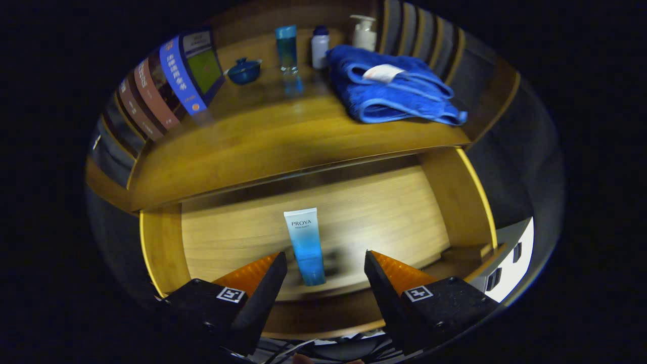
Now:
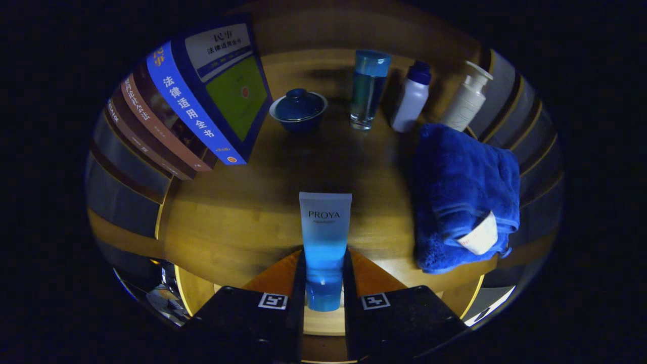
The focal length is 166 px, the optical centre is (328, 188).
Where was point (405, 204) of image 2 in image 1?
[329, 96]
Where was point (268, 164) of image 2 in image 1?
[222, 104]
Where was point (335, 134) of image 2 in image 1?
[270, 80]
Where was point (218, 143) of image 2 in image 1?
[188, 93]
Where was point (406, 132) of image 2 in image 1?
[324, 67]
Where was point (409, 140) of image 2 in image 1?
[327, 70]
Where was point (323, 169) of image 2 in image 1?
[261, 94]
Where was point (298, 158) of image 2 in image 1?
[244, 95]
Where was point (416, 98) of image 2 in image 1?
[321, 44]
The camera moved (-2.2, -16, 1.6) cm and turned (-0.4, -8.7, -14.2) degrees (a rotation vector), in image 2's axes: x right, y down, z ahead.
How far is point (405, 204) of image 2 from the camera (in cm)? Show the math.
Match in image 1: (329, 96)
Lens distortion: too large to triangulate
Depth by eye ≈ 17.6 cm
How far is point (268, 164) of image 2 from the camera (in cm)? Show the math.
Match in image 1: (222, 104)
Lens distortion: too large to triangulate
Depth by eye ≈ 20.2 cm
